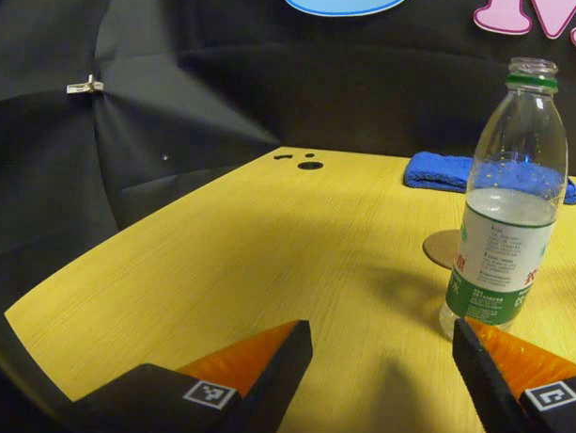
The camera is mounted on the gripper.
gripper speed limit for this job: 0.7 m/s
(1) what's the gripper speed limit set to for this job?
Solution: the gripper speed limit is 0.7 m/s.
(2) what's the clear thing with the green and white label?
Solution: a bottle
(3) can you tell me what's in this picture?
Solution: a gripper with orange and black fingers is over a yellow wooden table with a clear labelled bottle, a round brown disc and a folded blue cloth, in front of a black backdrop.
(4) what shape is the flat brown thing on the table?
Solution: round, like a disc
(5) Is the separation between the round brown coaster at (442, 248) and the camera under 10 cm? Yes or no?
Solution: No.
